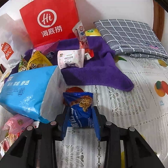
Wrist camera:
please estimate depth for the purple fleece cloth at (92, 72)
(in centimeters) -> 14.0 centimeters
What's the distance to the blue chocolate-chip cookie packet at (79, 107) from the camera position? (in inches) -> 4.3 inches
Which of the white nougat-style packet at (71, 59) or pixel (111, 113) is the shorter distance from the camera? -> Pixel (111, 113)
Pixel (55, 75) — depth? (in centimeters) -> 11.7 centimeters
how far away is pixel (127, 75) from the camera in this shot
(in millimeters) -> 167 millimeters
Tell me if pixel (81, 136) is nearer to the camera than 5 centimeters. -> No
